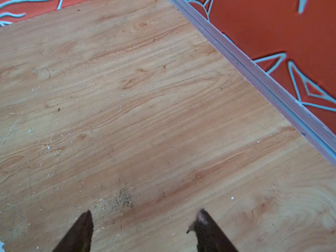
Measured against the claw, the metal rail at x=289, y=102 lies right.
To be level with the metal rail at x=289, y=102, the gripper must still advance 0.232m.
